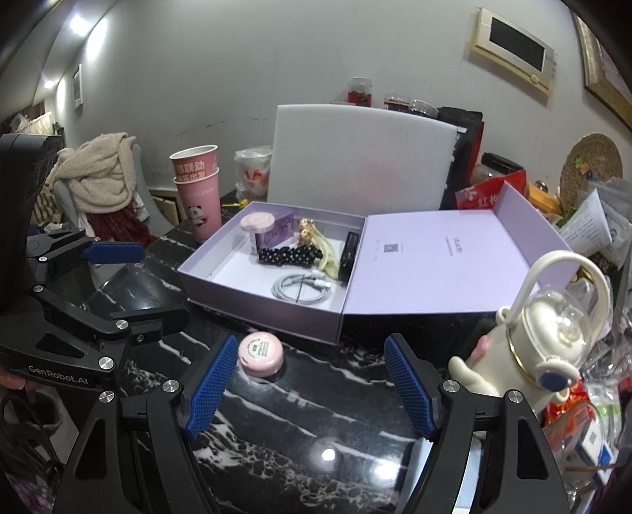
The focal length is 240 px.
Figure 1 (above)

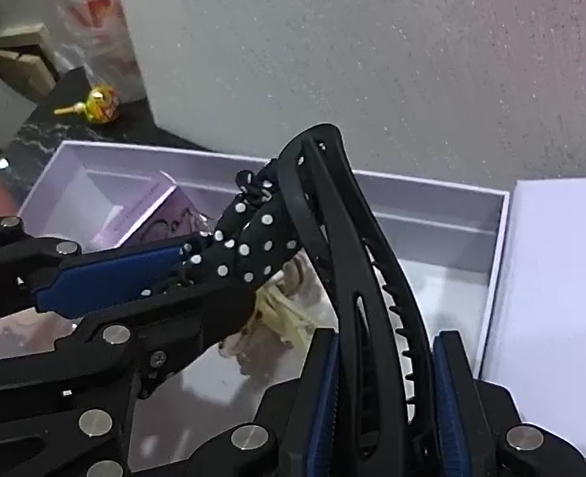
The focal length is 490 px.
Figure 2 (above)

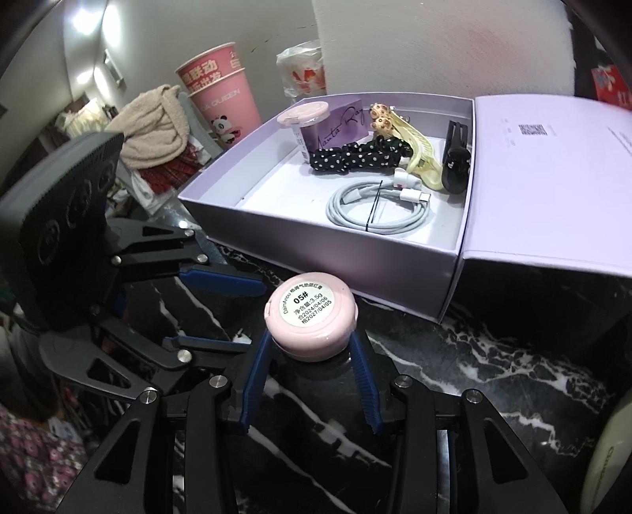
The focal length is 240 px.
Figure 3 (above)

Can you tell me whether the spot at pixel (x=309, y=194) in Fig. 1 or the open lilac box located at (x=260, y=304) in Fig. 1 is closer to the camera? The open lilac box located at (x=260, y=304) in Fig. 1.
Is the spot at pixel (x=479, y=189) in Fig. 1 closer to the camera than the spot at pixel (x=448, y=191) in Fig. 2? No.
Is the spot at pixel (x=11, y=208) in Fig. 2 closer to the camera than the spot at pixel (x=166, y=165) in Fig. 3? Yes.
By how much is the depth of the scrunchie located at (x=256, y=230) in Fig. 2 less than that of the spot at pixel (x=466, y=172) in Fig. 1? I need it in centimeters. 14.0 centimetres.
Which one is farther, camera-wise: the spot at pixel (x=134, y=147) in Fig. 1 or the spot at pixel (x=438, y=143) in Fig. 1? The spot at pixel (x=134, y=147) in Fig. 1.
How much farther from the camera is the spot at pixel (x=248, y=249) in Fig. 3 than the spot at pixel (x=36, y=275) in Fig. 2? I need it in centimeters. 5.7 centimetres.
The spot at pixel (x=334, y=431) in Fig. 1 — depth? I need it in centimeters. 19.4 centimetres.
